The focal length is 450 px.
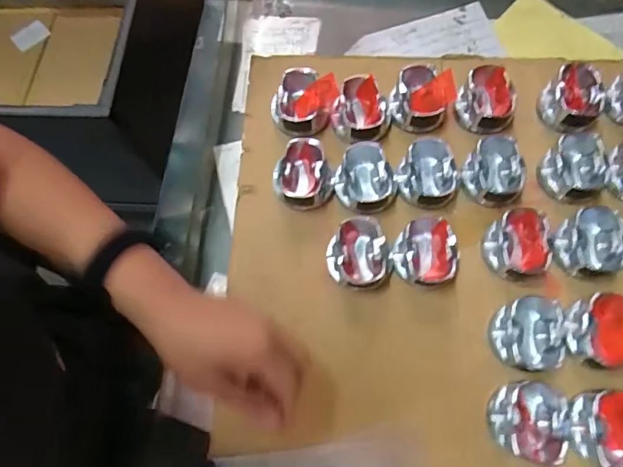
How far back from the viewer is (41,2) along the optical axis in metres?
1.483

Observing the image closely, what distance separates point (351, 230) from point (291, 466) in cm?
24.5

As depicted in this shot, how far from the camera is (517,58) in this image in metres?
0.604

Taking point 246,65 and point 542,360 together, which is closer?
point 542,360

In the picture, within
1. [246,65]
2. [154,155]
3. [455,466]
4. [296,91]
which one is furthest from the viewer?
[154,155]

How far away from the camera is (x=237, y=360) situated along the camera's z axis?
1.047ft

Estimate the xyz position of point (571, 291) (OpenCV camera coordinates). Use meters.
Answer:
(0.278, 0.062, 0.486)

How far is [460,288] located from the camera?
0.508 m

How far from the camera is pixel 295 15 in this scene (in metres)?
0.644

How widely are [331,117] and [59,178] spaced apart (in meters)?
0.308

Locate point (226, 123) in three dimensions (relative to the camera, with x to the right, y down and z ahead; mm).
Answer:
(-112, -145, 598)

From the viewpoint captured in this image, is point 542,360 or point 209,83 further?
point 209,83

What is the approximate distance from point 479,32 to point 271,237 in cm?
40.3

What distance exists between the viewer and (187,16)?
1.405 metres

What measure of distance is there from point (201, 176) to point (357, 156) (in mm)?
195

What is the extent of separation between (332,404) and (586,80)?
46.5cm

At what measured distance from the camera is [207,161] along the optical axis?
1.924 ft

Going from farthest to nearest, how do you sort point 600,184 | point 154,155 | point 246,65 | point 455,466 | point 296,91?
point 154,155 > point 246,65 > point 296,91 > point 600,184 > point 455,466

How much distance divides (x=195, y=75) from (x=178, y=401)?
1.326 ft

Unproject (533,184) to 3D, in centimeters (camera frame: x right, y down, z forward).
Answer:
(26.7, -5.9, 54.6)

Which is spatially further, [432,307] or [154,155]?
[154,155]

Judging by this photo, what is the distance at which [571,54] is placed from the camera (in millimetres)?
597

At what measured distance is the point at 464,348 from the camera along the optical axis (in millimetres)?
485
